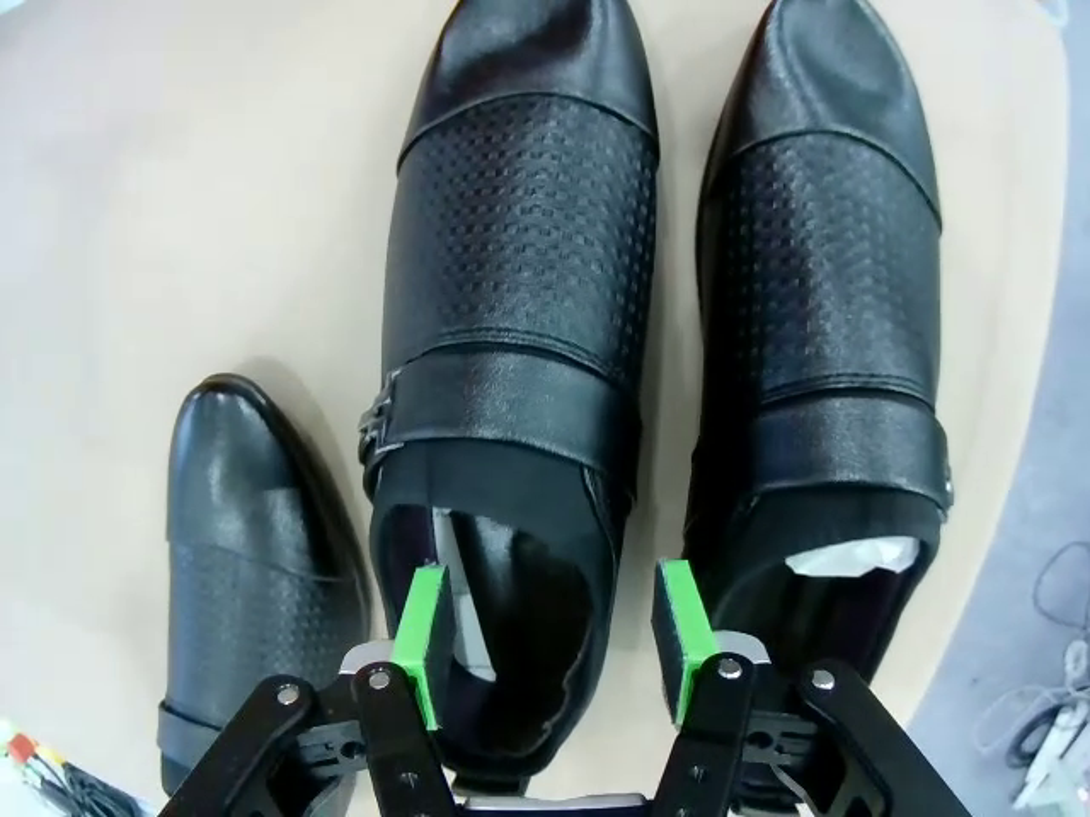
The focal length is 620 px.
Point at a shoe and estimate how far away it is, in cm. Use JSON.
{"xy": [501, 426], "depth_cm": 14.1}
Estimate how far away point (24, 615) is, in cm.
32.5
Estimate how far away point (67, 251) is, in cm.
23.4
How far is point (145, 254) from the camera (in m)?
0.230
